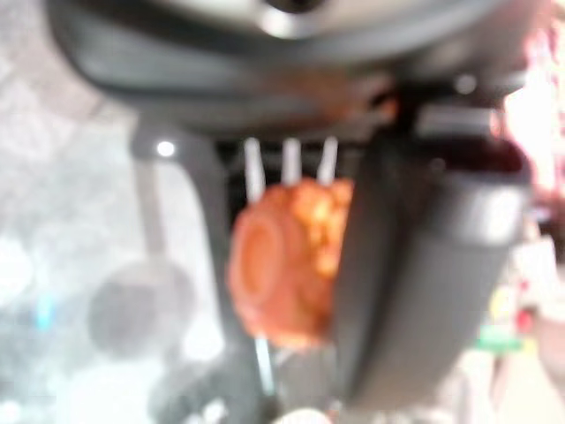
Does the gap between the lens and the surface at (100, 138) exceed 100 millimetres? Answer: Yes
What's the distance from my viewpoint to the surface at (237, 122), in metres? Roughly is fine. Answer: The distance between the lens and the surface at (237, 122) is 0.06 metres.
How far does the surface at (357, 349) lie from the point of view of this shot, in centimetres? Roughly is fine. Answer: The distance from the camera to the surface at (357, 349) is 6 centimetres.
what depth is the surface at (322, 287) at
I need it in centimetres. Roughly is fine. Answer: The surface at (322, 287) lies at roughly 10 centimetres from the camera.
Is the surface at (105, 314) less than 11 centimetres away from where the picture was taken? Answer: No
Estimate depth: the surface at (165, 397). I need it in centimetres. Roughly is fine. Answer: Measured from the camera, the surface at (165, 397) is 23 centimetres away.
